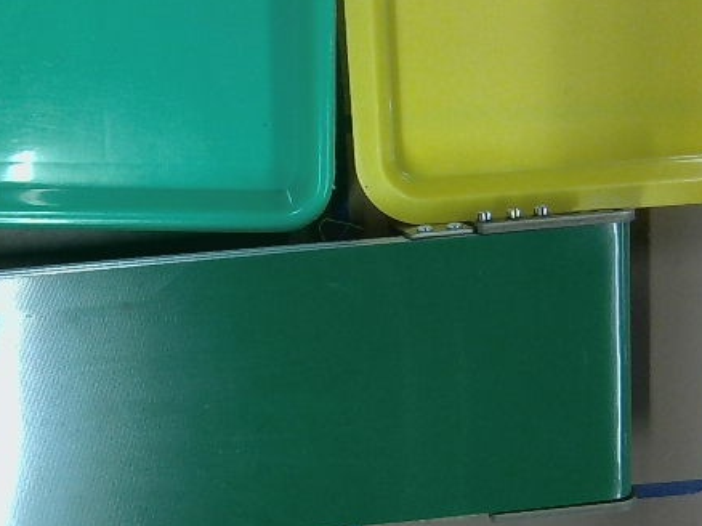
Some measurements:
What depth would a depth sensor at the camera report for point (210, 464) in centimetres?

37.7cm

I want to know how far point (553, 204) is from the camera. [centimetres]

40.8cm

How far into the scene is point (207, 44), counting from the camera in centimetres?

40.7cm

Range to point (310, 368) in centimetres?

37.3cm

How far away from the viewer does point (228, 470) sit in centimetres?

37.8cm

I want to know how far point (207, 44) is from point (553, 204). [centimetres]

20.8cm

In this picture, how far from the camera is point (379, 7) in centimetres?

39.6cm

